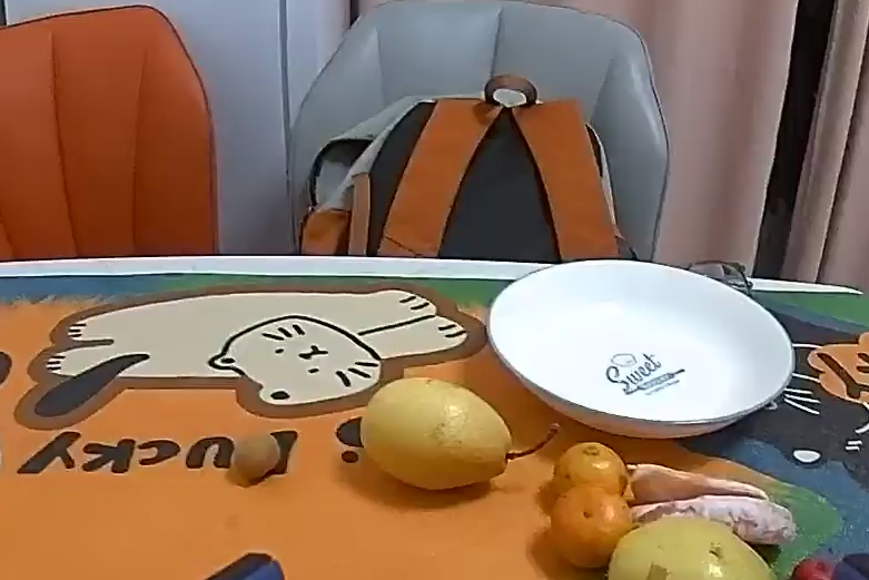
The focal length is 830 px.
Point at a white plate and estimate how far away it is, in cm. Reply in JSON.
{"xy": [633, 347], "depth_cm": 60.3}
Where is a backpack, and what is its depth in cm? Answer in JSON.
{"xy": [497, 176], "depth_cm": 92.8}
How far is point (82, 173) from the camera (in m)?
1.054
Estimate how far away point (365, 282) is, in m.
0.672
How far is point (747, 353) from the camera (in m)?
0.582
